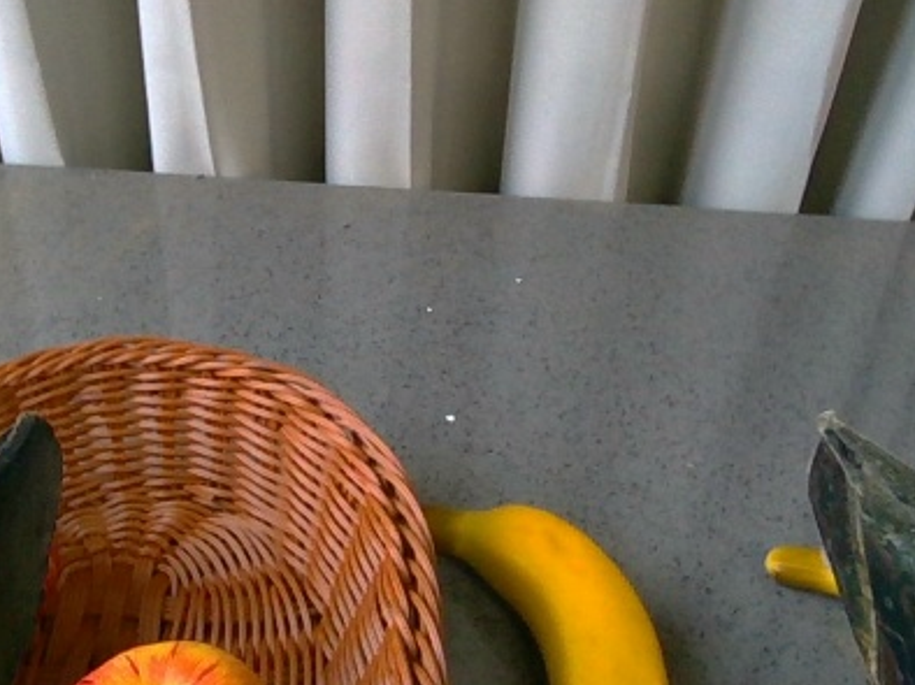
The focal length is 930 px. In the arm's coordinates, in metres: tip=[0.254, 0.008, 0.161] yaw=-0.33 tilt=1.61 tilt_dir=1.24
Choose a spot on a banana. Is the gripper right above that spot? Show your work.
Banana: pixel (579, 602)
Spot straight below the gripper: below the picture
Offset right in the picture ≈ 0.083 m
Offset up in the picture ≈ 0.155 m
Picture right, in the arm's axes = (cos(yaw), sin(yaw)) = (cos(-0.33), sin(-0.33)) = (0.946, -0.324)
Picture up, in the arm's axes = (-sin(yaw), cos(yaw)) = (0.324, 0.946)
Move = offset right × picture right + offset up × picture up = 0.083 × (0.946, -0.324) + 0.155 × (0.324, 0.946) = (0.129, 0.120) m
Target = tip + move = (0.254, 0.008) + (0.129, 0.120) = (0.383, 0.128) m
Length of the move = √(0.129² + 0.120²) = 0.176 m
Lined up (within 0.02 m)? 0.176 ≥ 0.02, so no
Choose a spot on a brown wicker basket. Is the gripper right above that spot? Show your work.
Brown wicker basket: pixel (238, 514)
Spot straight below the gripper: below the picture
Offset right in the picture ≈ -0.046 m
Offset up in the picture ≈ 0.215 m
Picture right, in the arm's axes = (cos(yaw), sin(yaw)) = (cos(-0.33), sin(-0.33)) = (0.946, -0.324)
Picture up, in the arm's axes = (-sin(yaw), cos(yaw)) = (0.324, 0.946)
Move = offset right × picture right + offset up × picture up = -0.046 × (0.946, -0.324) + 0.215 × (0.324, 0.946) = (0.026, 0.218) m
Target = tip + move = (0.254, 0.008) + (0.026, 0.218) = (0.280, 0.226) m
Length of the move = √(0.026² + 0.218²) = 0.220 m
Lined up (within 0.02 m)? 0.220 ≥ 0.02, so no
